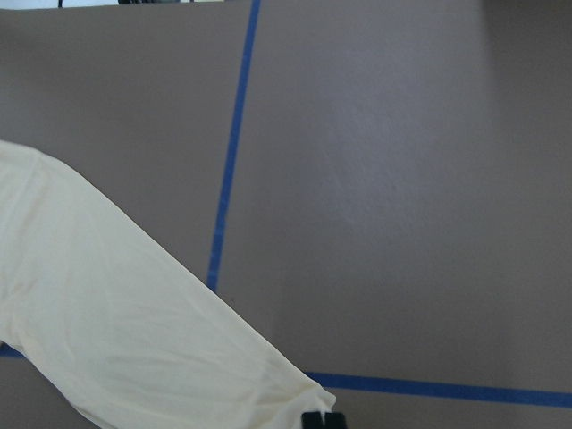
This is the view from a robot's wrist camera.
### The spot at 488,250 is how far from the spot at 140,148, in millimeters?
341 millimeters

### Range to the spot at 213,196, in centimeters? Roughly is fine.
39 centimeters

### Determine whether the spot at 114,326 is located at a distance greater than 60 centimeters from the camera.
No

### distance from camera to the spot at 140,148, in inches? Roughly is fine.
17 inches

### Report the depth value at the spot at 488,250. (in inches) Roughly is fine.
13 inches

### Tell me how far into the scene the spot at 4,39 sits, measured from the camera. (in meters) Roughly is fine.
0.51 meters

